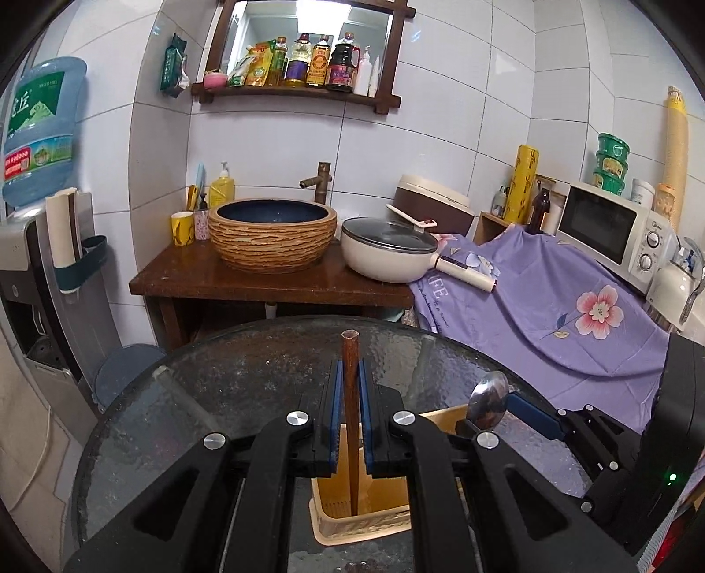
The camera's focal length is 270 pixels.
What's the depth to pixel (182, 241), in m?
Looks like 0.790 m.

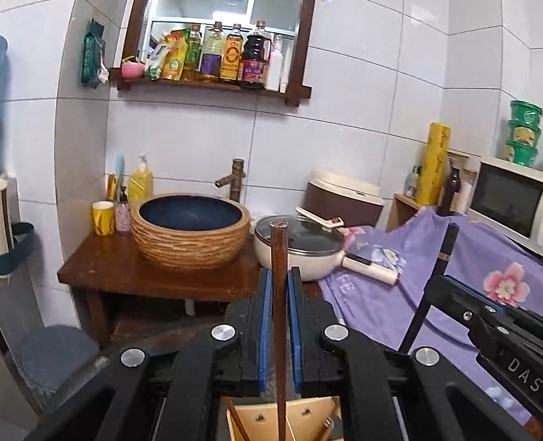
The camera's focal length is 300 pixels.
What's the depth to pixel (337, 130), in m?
Looks like 1.156 m.

